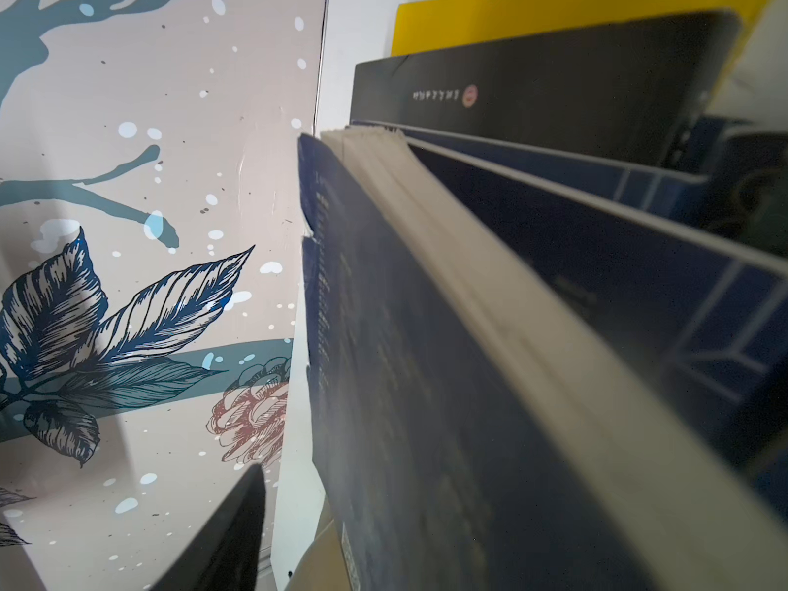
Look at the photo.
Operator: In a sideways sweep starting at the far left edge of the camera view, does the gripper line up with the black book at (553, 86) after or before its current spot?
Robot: after
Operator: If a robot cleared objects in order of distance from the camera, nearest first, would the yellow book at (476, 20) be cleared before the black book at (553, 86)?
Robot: no
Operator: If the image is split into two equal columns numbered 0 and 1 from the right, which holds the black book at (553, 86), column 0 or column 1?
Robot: column 0
